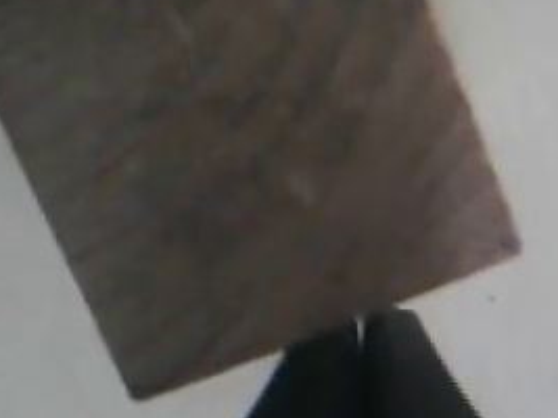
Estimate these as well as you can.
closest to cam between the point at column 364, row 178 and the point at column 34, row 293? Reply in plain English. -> The point at column 364, row 178 is closest.
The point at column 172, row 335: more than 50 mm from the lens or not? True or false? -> true
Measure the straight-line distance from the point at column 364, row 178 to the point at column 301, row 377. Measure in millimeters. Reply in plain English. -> About 22 mm.
